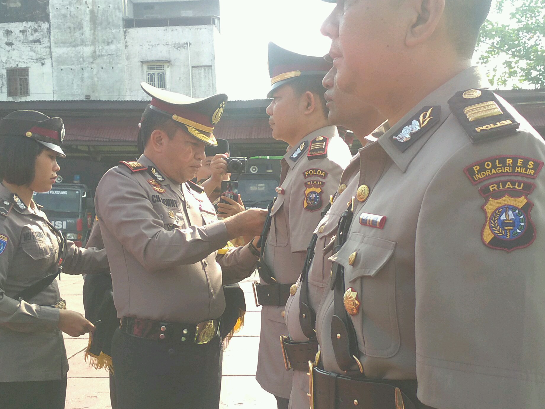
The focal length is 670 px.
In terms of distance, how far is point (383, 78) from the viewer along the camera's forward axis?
4.51 feet

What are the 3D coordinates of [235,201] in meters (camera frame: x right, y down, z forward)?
(-0.20, -0.02, 3.57)

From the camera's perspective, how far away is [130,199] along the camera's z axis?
287cm

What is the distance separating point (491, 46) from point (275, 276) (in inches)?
1365

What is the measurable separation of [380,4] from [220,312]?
196cm

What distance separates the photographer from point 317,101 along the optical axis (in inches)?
128

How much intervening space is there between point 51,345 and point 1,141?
0.95 metres

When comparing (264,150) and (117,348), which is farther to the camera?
(264,150)

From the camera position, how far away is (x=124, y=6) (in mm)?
33144

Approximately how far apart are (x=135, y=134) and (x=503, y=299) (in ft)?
68.4

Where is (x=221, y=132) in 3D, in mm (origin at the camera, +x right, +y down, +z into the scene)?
(-1463, -2057, 19368)

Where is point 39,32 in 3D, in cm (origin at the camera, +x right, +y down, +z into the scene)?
(-1131, -837, 3284)

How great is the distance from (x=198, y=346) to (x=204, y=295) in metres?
0.22

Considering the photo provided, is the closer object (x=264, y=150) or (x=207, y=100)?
(x=207, y=100)

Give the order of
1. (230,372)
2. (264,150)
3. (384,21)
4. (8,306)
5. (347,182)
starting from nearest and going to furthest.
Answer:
(384,21), (347,182), (8,306), (230,372), (264,150)

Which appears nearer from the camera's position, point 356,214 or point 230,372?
point 356,214

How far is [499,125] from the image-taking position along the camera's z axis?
1.13m

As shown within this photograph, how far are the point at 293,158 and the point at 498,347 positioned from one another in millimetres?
2199

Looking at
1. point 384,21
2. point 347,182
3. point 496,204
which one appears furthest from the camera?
point 347,182

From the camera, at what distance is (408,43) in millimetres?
1330

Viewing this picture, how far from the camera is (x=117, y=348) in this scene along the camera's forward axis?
9.52 ft

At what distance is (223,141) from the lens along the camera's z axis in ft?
15.4

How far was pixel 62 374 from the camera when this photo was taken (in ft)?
9.68
